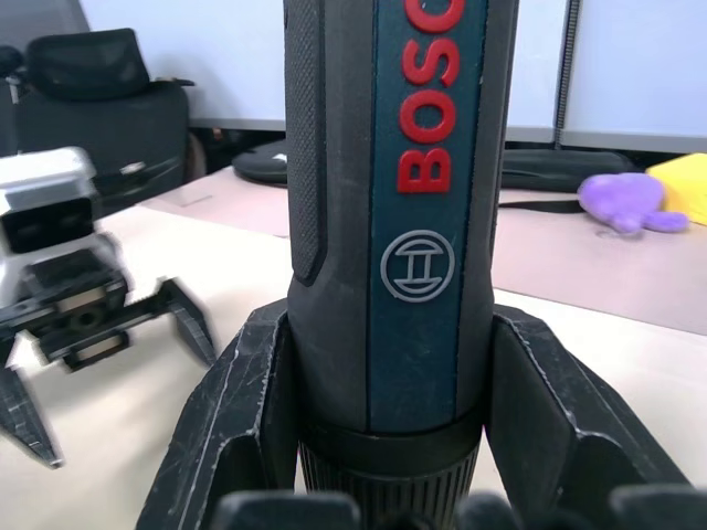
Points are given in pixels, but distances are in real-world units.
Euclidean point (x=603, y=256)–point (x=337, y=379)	0.416 m
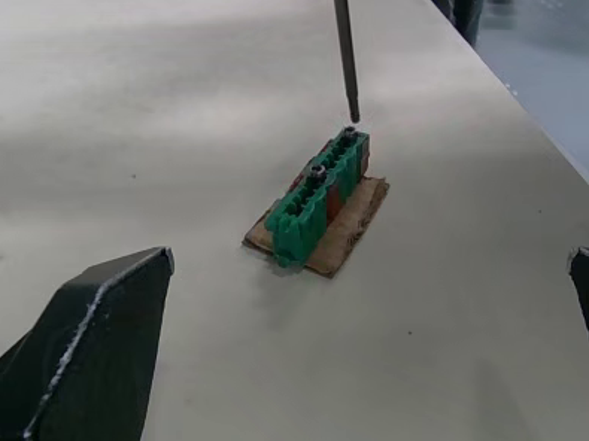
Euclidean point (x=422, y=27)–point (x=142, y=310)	0.212 m
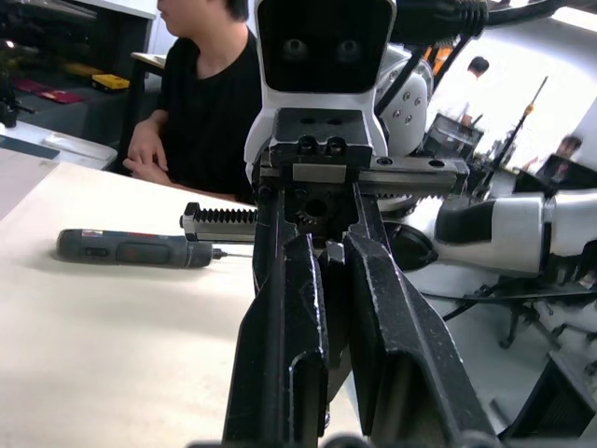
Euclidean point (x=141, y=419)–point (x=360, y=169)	0.260 m
